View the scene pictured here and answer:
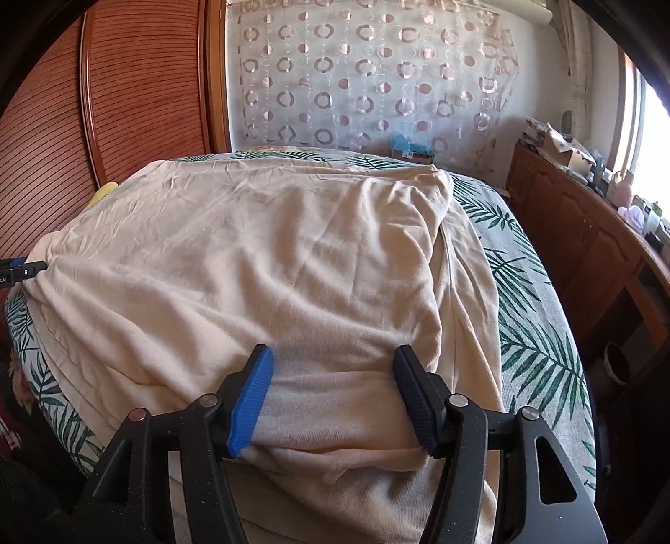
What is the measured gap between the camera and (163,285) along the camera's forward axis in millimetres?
139

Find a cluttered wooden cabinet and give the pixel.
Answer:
[586, 234]

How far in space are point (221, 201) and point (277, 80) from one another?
2.153 m

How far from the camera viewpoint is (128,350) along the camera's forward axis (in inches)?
3.91

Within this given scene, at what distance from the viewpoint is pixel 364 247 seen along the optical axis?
165mm

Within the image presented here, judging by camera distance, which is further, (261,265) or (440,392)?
(261,265)

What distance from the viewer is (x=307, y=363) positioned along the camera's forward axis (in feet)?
0.368

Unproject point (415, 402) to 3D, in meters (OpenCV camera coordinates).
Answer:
(0.030, 0.042, 0.082)

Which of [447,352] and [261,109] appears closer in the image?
[447,352]

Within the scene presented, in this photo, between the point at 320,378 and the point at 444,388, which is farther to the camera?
the point at 320,378

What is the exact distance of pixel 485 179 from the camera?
1776 mm

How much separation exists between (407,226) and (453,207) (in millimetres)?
88

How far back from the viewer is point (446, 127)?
1601 mm

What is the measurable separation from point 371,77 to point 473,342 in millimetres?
2120

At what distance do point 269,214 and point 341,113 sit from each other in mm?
2032

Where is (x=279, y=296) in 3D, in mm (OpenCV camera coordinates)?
(-28, 6, 137)

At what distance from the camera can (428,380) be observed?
3.34 inches

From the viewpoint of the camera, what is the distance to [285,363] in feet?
0.369
